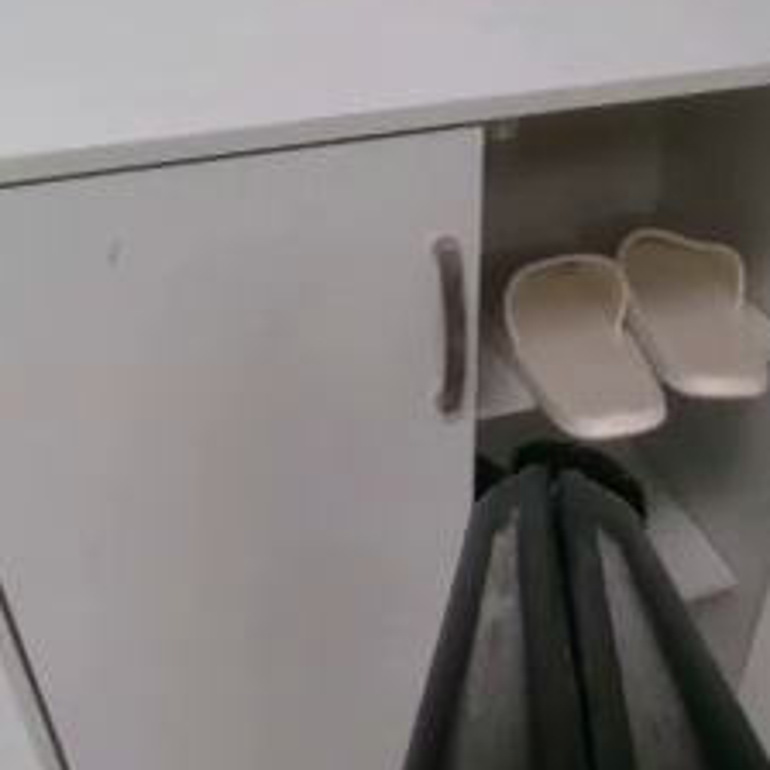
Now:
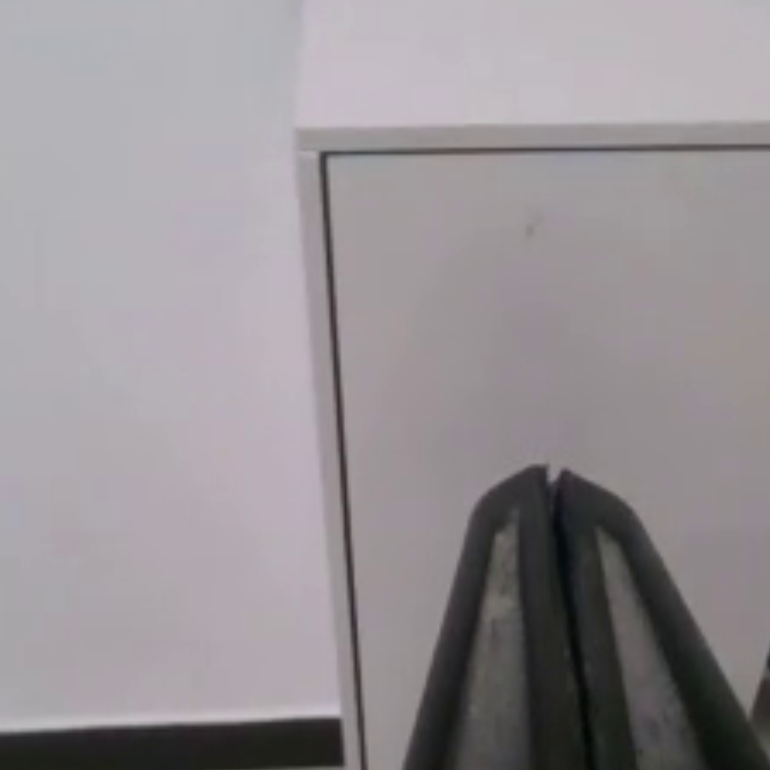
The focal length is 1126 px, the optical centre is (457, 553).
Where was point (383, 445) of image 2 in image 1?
[9, 498]
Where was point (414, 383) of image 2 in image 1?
[25, 430]
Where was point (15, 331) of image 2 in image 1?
out of view
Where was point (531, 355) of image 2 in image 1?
[144, 382]
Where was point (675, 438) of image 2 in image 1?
[317, 440]
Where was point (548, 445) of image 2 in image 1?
[187, 469]
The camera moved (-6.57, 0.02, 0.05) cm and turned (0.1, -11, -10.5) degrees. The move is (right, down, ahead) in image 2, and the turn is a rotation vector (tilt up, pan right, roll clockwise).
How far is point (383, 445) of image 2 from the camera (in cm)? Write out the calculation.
Same point in image 1: (9, 498)
Lens distortion: small
Without the rotation = (9, 498) rotated by (-0.1, 11, 10.5) degrees = (259, 446)
Disparity in x = 259 - 383 = -124 px
Pixels from centre = 259 - 457 = -198 px
Depth = (focal length · move right - pixels from centre · move ahead) / disparity = (1126 · (-6.57) - (-198) · 0.05) / (-124) = (-7397.82 - (-9.9)) / (-124) = -7387.92 / (-124) = 59.6 cm
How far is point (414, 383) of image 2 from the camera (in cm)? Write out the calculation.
Same point in image 1: (25, 430)
Lens distortion: small
Without the rotation = (25, 430) rotated by (-0.1, 11, 10.5) degrees = (285, 384)
Disparity in x = 285 - 414 = -129 px
Pixels from centre = 285 - 457 = -172 px
Depth = (focal length · move right - pixels from centre · move ahead) / disparity = (1126 · (-6.57) - (-172) · 0.05) / (-129) = (-7397.82 - (-8.6)) / (-129) = -7389.22 / (-129) = 57.3 cm
